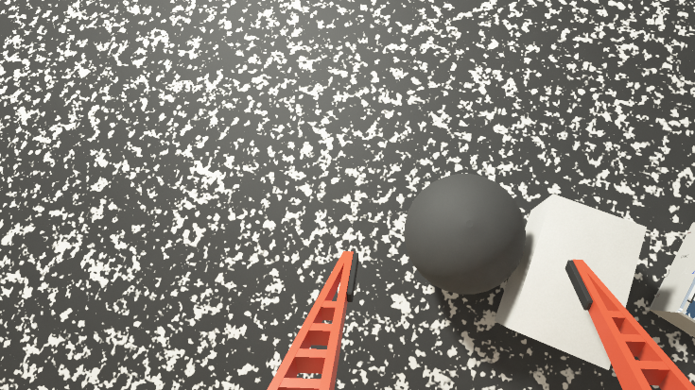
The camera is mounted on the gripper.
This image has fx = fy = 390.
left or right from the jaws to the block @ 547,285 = right
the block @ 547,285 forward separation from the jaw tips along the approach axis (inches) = 0.2
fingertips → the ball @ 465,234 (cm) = 1.2
